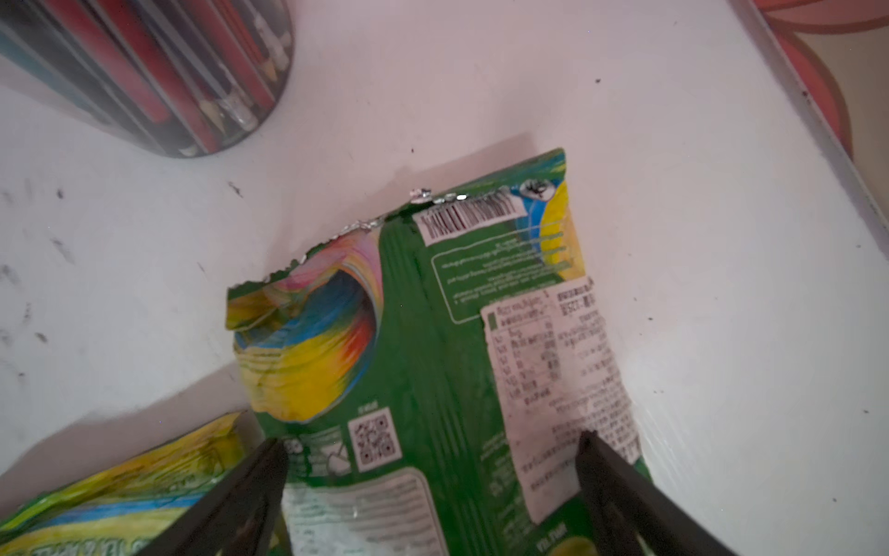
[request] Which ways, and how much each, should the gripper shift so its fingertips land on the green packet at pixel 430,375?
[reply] Right 0.002m; up 0.023m; forward 0.007m
